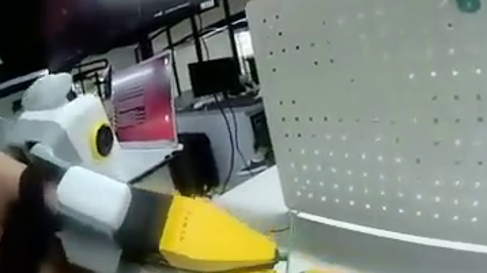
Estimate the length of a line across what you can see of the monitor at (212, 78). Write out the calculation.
Real size ≈ 53.7 cm
Edges: (190, 82), (240, 73)
Apparent size = √((240 - 190)² + (82 - 73)²) = 51 px
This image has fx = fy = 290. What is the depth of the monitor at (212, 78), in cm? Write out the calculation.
Depth = focal length × real size / apparent size = 290 × 53.7 / 51 = 305.4 cm
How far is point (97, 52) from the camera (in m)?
0.630
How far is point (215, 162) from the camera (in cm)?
259.1
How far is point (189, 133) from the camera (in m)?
2.598
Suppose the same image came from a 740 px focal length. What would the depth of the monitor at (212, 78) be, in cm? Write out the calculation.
Depth = focal length × real size / apparent size = 740 × 53.7 / 51 = 779.2 cm
